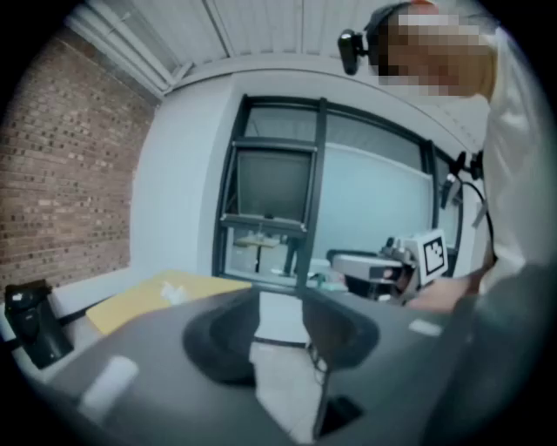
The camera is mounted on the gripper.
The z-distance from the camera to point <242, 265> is 1.531 m.
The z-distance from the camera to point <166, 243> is 1.033 m.
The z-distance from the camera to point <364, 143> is 1.351 m.
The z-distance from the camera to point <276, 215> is 1.508 m.
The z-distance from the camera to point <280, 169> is 1.405 m.
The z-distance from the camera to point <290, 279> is 1.416 m.
